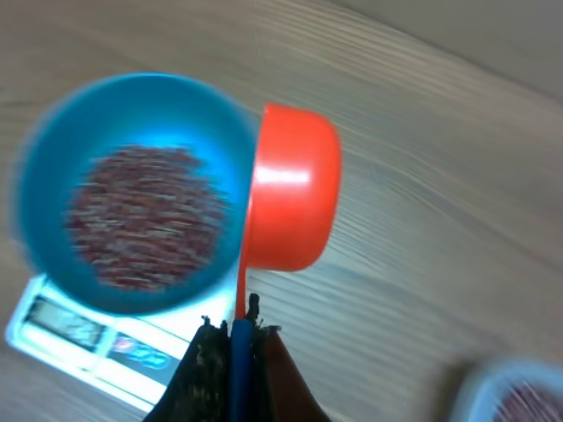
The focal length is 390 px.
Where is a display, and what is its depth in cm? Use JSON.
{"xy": [51, 315], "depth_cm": 31.3}
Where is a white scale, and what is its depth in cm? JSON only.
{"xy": [120, 351], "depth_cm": 30.8}
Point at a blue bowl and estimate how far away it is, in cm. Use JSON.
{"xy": [154, 110], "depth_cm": 30.6}
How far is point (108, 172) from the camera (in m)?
0.31
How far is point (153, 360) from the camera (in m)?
0.31
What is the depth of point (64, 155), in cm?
29.0
